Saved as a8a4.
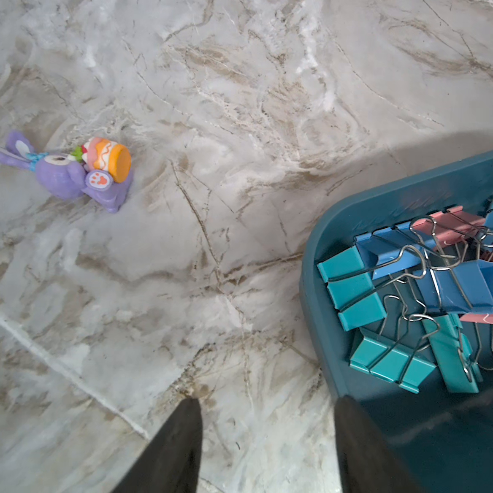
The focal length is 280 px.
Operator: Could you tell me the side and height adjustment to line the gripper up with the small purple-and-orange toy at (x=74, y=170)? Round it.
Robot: 13cm to the left, then 5cm up
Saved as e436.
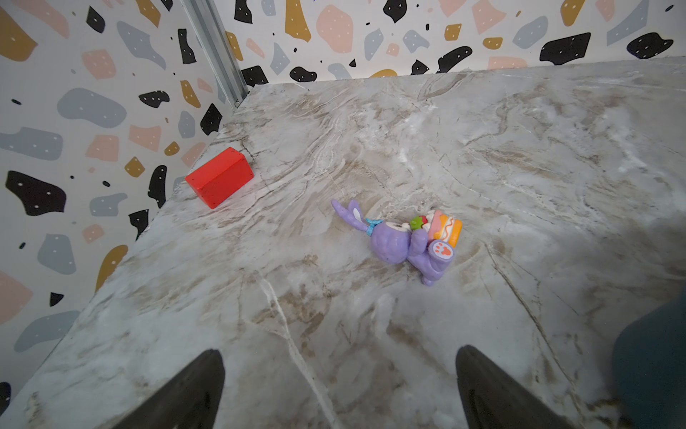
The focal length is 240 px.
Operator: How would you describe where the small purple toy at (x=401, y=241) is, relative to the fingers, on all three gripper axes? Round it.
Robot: 4cm to the right, then 0cm up, then 8cm forward
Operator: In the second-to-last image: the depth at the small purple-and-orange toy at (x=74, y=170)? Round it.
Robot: 18cm
